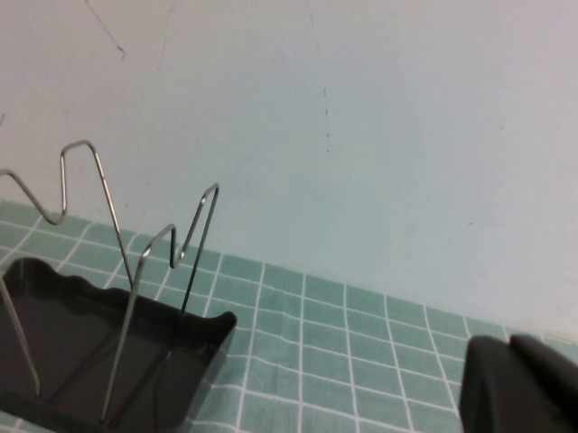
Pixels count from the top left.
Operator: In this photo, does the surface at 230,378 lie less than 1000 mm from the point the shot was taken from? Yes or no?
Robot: yes
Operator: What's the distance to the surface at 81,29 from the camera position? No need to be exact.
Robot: about 517 mm
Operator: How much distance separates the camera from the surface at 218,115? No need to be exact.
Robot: about 551 mm
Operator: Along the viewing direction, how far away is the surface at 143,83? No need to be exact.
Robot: about 539 mm
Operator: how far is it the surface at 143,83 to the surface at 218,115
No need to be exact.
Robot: about 78 mm
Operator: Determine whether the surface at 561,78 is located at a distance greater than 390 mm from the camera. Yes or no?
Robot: yes
